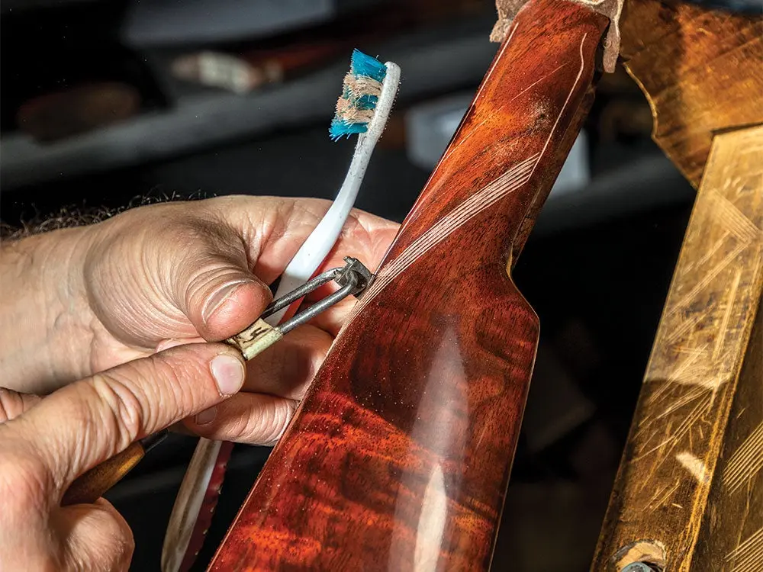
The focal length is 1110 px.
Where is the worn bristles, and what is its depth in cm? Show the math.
Pixel: (358, 96)
Opposite edges: (335, 140), (371, 57)
Size in the image = √((371 - 335)² + (140 - 57)²) = 90 px
True size ≈ 3.1 cm
Distance from the camera = focal length × true size / size in the image = 1110 × 3.1 / 90 = 38.2 cm
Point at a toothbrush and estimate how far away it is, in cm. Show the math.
Pixel: (346, 120)
Opposite edges: (273, 324), (381, 63)
Size in the image = √((381 - 273)² + (324 - 63)²) = 282 px
True size ≈ 9.6 cm
Distance from the camera = focal length × true size / size in the image = 1110 × 9.6 / 282 = 37.8 cm
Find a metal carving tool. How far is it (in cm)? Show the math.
Pixel: (249, 350)
Opposite edges: (61, 503), (358, 261)
Size in the image = √((358 - 61)² + (503 - 261)²) = 383 px
True size ≈ 11.8 cm
Distance from the camera = focal length × true size / size in the image = 1110 × 11.8 / 383 = 34.2 cm
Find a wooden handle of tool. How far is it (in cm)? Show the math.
Pixel: (102, 477)
Opposite edges: (62, 506), (143, 448)
Size in the image = √((143 - 62)² + (506 - 448)²) = 100 px
True size ≈ 2.8 cm
Distance from the camera = focal length × true size / size in the image = 1110 × 2.8 / 100 = 31.1 cm
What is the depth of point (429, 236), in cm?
33.4
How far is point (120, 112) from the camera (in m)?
0.453
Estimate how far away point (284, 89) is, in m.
0.465
